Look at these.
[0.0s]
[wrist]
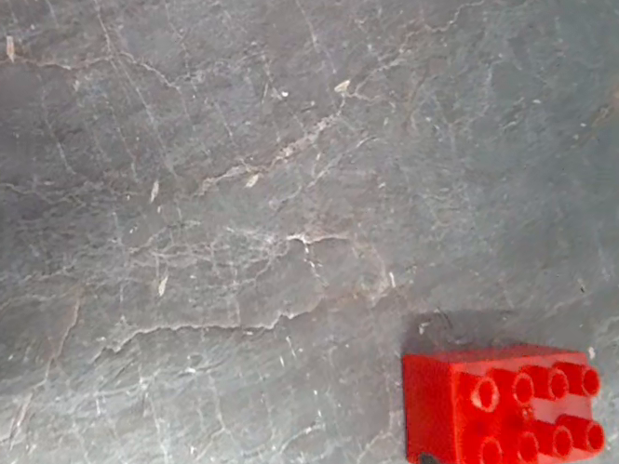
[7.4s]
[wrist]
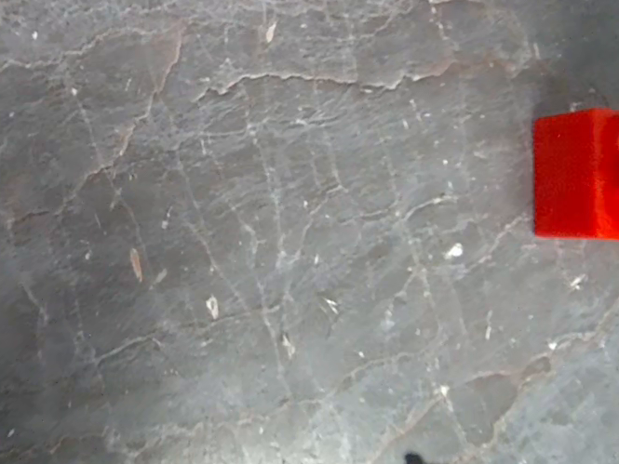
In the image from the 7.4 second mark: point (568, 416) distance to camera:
10.0 inches
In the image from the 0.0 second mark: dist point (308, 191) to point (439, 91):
2.7 inches
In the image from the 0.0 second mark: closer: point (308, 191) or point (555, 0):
point (308, 191)
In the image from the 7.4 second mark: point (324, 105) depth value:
8.1 inches
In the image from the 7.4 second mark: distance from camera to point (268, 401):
7.6 inches
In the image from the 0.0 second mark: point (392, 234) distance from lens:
8.9 inches
